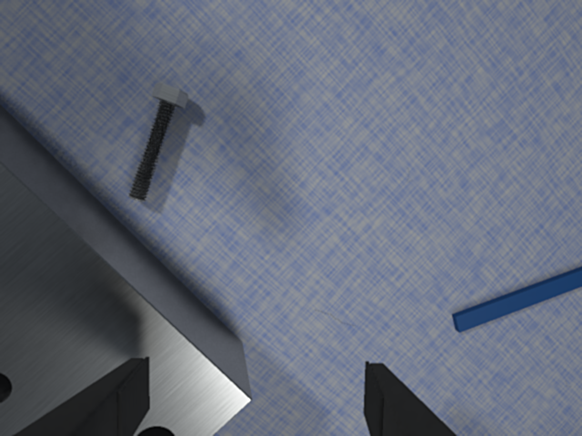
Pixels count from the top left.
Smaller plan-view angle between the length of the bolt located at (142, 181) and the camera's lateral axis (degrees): 70
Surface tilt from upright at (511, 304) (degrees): 90
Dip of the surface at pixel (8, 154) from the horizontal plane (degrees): 90
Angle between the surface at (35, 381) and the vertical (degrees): 90
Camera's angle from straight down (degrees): 13
